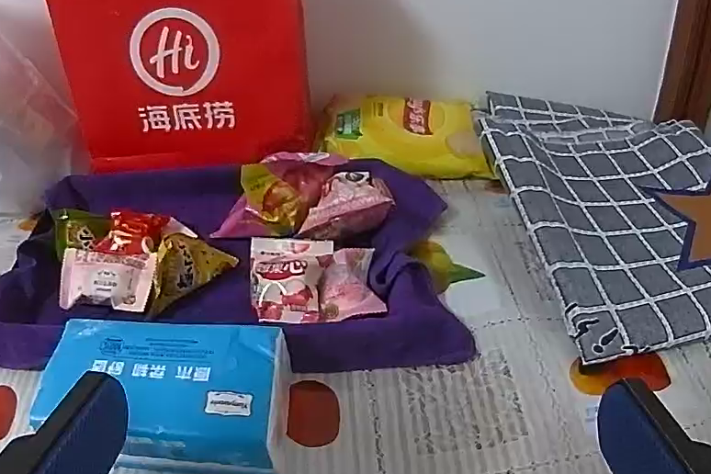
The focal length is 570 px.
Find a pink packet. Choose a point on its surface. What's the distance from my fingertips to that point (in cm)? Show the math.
Where the fingertips would meet: pixel (368, 374), depth ≈ 12.9 cm
Pink packet: pixel (354, 204), depth ≈ 43.3 cm
Forward = object depth - fingertip depth = 43.3 - 12.9 = 30.4 cm
Right of the fingertips ≈ -0.8 cm
Down from the fingertips ≈ -4.7 cm
Total distance = √(forward² + right² + down²) = √(30.4² + (-0.8)² + (-4.7)²) = 30.8 cm
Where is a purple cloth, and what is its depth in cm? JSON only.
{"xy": [22, 321], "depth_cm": 40.4}
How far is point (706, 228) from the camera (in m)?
0.47
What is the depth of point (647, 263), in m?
0.43
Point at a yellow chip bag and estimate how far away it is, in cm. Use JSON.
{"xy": [425, 138], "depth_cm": 56.2}
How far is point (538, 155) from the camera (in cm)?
52.5
